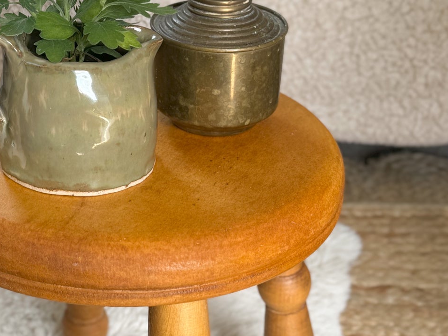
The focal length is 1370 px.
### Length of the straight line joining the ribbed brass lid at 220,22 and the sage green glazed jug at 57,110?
13.3 cm.

